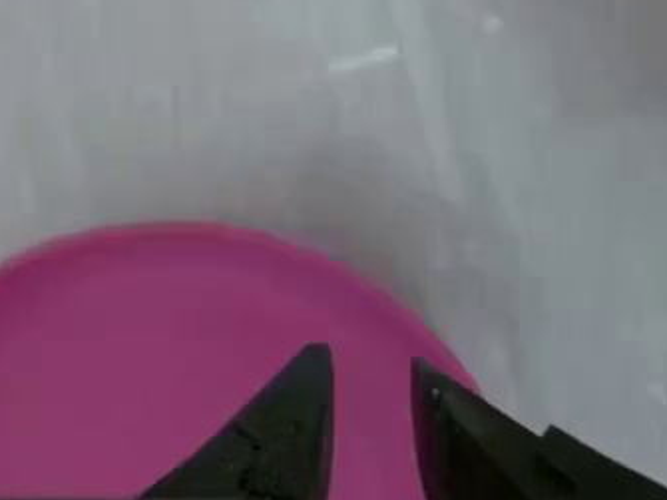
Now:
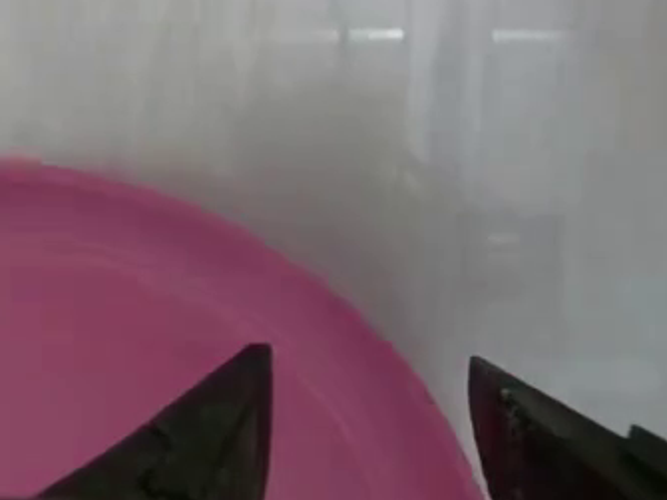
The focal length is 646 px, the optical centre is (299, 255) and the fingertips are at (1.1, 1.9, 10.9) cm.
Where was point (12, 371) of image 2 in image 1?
[143, 381]
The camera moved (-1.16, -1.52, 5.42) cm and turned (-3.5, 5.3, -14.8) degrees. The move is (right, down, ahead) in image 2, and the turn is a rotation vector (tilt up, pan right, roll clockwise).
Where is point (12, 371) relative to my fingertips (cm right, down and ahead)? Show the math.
Same point in image 1: (143, 381)
Lens distortion: small
Without the rotation = (143, 381) rotated by (3.5, -5.3, 14.8) degrees = (57, 291)
Disparity in y = 291 − 371 = -80 px
Pixels from centre = 291 − 255 = 36 px
Depth = (focal length × move down − pixels from centre × move ahead) ÷ disparity = (646 × (-1.52) − 36 × 5.42) ÷ (-80) = (-981.92 − 195.12) ÷ (-80) = -1177.04 ÷ (-80) = 14.7 cm
Right of the camera = (x − centre x) × depth ÷ focal length = (12 − 299) × 14.7 ÷ 646 = -6.5 cm
Down from the camera = (y − centre y) × depth ÷ focal length = (371 − 255) × 14.7 ÷ 646 = 2.6 cm
Offset = (right, down, depth) − fingertips = (-6.5, 2.6, 14.7) − (1.1, 1.9, 10.9) = (-7.6, 0.7, 3.8) cm
Between the fingers? no
